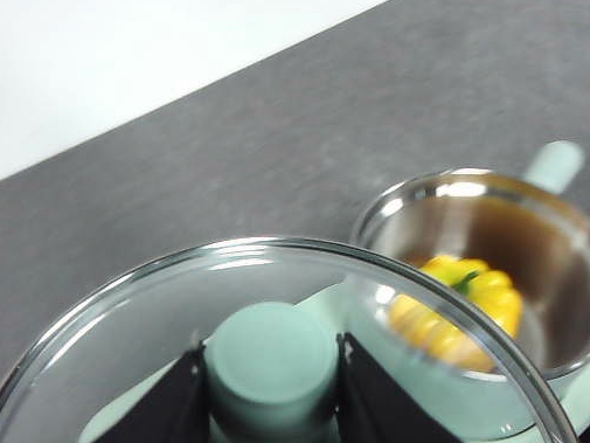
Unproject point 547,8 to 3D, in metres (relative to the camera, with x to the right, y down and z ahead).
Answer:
(0.364, -0.307, 0.790)

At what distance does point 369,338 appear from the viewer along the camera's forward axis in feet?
0.585

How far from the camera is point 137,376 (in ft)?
0.541

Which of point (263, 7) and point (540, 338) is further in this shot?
point (263, 7)

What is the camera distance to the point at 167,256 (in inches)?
7.24

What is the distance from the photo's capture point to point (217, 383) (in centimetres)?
10.3

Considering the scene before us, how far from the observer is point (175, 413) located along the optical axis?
8.6 centimetres

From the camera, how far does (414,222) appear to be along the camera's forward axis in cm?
36.8

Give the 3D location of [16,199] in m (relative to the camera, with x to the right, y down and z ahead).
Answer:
(-0.307, -0.025, 0.578)

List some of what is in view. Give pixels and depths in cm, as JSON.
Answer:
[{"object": "pumpkin", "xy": [492, 298], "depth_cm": 34.9}, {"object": "open pot", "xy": [550, 263], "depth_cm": 35.7}]

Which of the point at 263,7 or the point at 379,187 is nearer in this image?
the point at 379,187

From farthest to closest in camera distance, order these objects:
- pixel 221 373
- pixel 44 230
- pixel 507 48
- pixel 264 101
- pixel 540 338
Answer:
pixel 507 48
pixel 264 101
pixel 44 230
pixel 540 338
pixel 221 373

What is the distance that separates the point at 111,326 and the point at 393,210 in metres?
0.232

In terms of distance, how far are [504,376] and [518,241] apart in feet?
0.752

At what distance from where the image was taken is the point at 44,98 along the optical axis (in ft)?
1.910

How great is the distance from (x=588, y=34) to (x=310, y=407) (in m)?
0.805

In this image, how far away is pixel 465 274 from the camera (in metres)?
0.364

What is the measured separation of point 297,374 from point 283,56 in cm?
68.8
